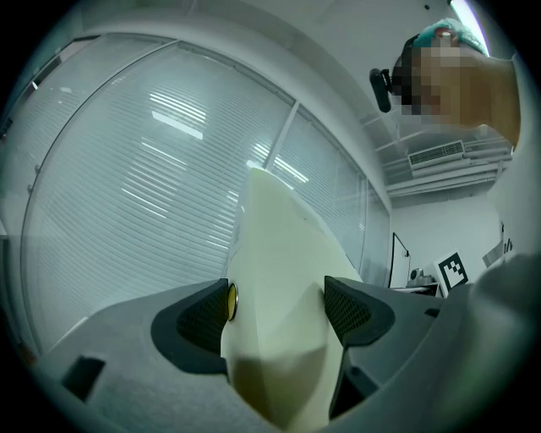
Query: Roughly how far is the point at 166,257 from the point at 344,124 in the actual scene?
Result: 70.1 in
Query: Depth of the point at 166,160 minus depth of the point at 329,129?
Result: -20.8 in
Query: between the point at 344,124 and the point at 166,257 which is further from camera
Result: The point at 344,124
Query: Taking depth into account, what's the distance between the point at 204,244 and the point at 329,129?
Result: 47.3 in
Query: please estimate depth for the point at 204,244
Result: 16.9 in
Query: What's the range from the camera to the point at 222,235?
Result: 18.3 in
